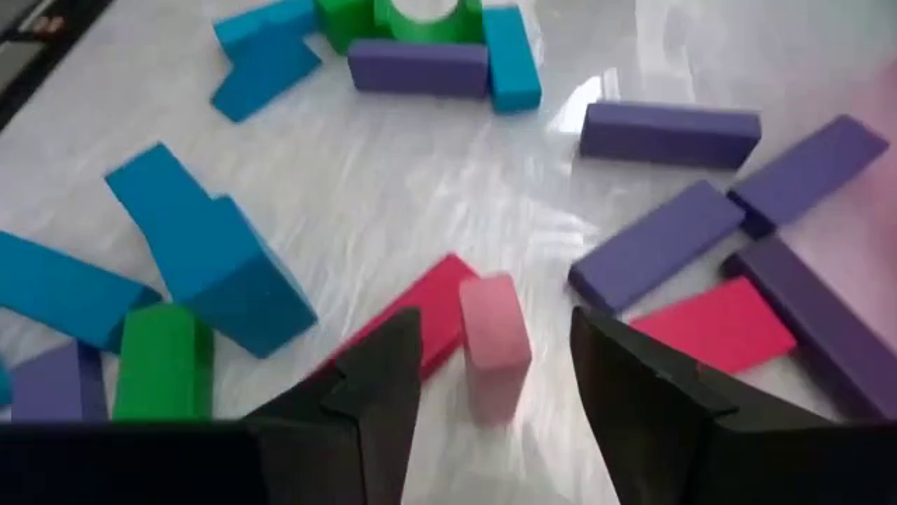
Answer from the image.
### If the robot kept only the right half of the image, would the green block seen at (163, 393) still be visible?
No.

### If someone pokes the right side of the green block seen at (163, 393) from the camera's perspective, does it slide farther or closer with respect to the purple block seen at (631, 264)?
Farther.

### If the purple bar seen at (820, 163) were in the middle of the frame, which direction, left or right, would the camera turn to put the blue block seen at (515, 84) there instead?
Left.

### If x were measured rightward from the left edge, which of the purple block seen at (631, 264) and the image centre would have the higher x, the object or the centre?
The object.

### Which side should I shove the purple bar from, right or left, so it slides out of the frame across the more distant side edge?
Right.

